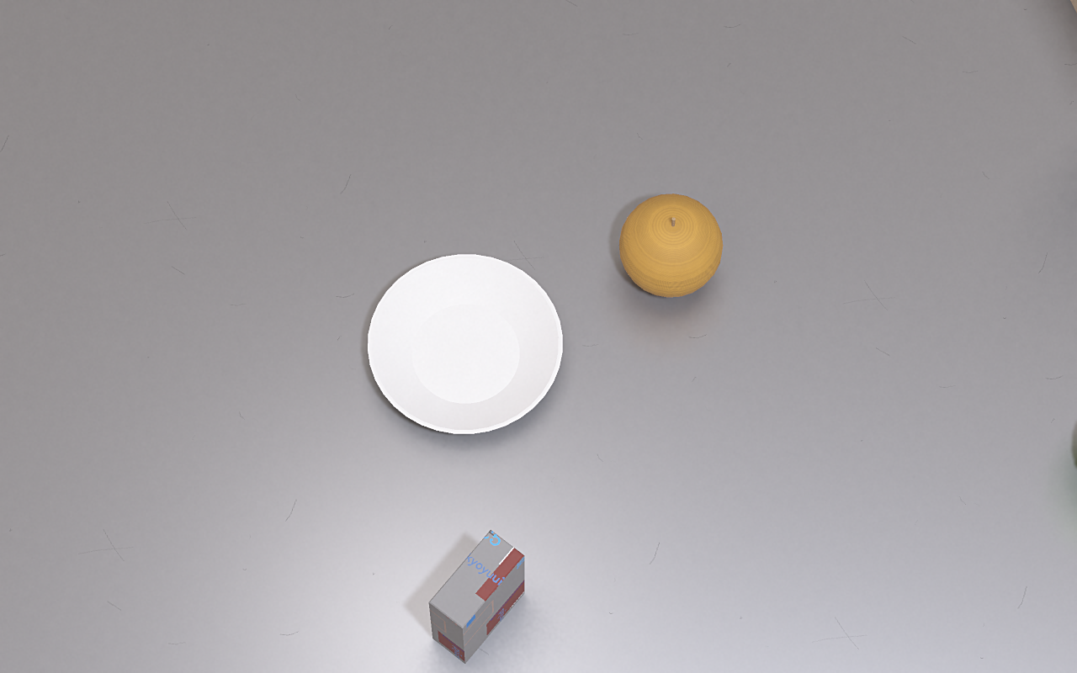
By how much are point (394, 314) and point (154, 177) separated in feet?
0.717

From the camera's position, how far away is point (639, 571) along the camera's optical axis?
2.033m

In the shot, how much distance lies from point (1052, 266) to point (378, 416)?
51.1 centimetres

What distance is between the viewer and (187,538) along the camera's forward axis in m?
2.042

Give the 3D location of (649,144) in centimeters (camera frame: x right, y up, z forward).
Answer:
(8.3, 14.5, 216.6)

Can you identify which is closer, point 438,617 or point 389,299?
point 438,617

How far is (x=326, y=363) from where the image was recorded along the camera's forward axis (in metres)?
2.095

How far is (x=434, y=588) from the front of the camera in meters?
2.028

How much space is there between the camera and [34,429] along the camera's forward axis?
6.806 ft

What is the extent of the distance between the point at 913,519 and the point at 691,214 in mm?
270

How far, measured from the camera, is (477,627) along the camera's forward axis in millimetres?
1967

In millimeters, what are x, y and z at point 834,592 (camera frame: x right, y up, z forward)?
(209, -181, 2027)

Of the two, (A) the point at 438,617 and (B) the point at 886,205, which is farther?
(B) the point at 886,205

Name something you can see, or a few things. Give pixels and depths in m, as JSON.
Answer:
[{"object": "plate", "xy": [464, 344], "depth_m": 2.097}]

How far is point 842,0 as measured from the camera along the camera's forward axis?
2.215 m

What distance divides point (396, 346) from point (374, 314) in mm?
28

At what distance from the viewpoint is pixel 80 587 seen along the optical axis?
202.8cm
